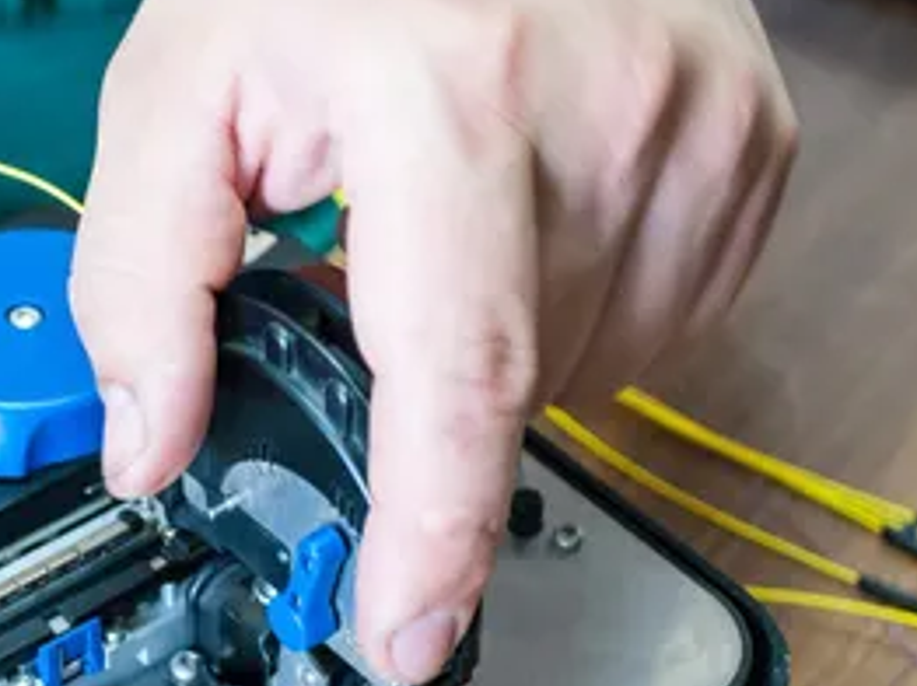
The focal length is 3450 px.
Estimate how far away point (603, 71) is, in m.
0.505
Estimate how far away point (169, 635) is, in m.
0.469
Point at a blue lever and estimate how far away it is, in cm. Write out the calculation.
Position in the image: (309, 589)
Edges: (292, 649), (330, 526)
Size in the image = sqrt((330 - 292)^2 + (649 - 526)^2) = 129 px
Actual size: about 1.6 cm
Distance from the camera = focal length * actual size / size in the image = 3450 * 1.6 / 129 = 42.8 cm
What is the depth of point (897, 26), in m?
0.656
